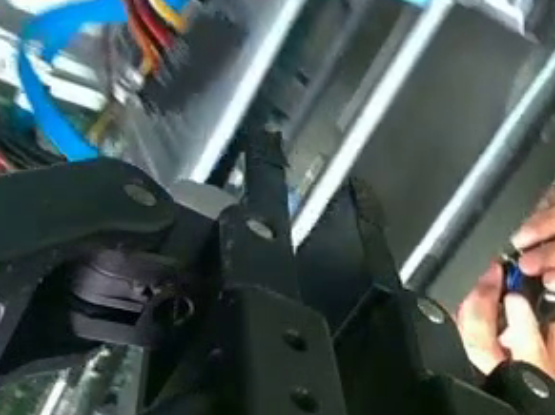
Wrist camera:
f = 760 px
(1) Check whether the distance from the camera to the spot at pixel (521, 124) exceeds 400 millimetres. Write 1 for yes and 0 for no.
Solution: 0
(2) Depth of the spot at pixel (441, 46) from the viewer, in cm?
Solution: It's about 29.9 centimetres away.
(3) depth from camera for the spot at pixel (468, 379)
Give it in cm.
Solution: Around 11.5 centimetres.
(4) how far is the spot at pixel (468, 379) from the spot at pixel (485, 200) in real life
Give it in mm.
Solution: About 143 millimetres.
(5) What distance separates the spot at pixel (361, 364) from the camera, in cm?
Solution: Close to 12.4 centimetres.
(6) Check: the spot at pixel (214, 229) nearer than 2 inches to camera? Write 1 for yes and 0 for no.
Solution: 0
